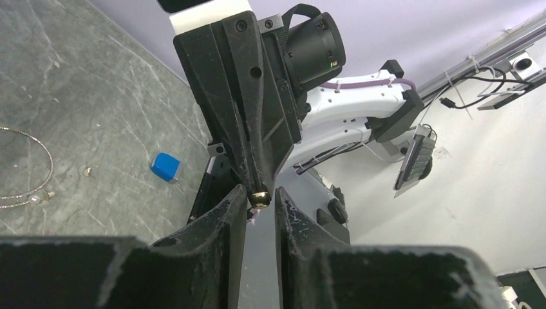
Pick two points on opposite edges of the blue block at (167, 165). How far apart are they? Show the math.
Physical size: about 4.4 cm
Edges: (161, 177), (173, 156)
Size in the image = sqrt((173 - 161)^2 + (177 - 156)^2) = 24 px
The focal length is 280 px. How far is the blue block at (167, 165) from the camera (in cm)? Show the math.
Depth = focal length * physical size / size in the image = 280 * 4.4 / 24 = 51.3 cm
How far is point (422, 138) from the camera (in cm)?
67.4
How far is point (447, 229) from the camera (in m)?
1.474
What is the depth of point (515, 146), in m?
1.069
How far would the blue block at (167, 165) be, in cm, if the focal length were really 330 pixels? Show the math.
Depth = focal length * physical size / size in the image = 330 * 4.4 / 24 = 60.5 cm
